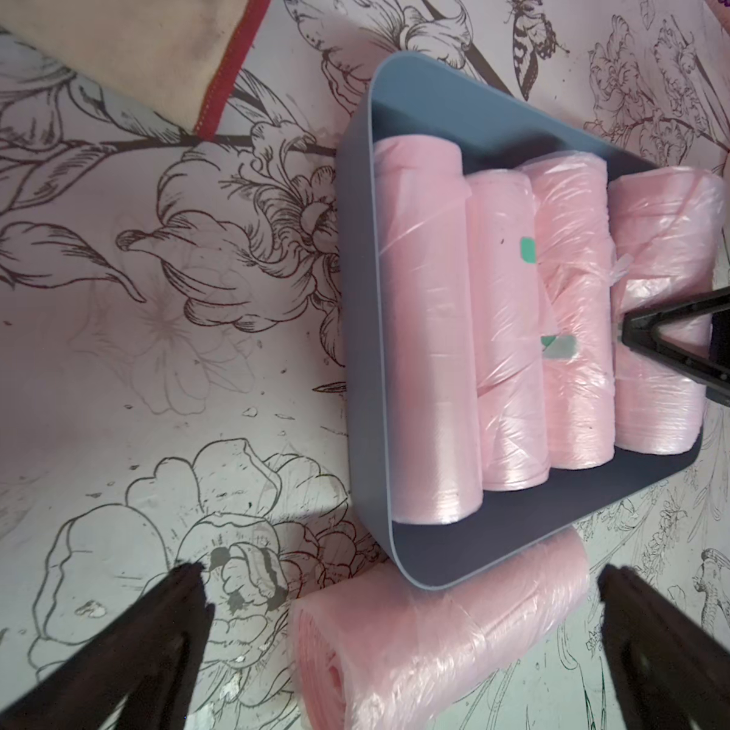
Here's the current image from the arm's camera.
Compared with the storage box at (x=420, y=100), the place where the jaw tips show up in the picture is lower.
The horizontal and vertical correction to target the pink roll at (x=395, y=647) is 4 millimetres left and 52 millimetres down.
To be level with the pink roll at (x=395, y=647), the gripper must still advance 17 millimetres.
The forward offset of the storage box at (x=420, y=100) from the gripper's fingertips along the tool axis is 132 millimetres.
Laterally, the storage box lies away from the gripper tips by 5 millimetres right.
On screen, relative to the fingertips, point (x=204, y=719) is lower.
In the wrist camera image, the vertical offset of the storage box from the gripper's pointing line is 101 millimetres up.
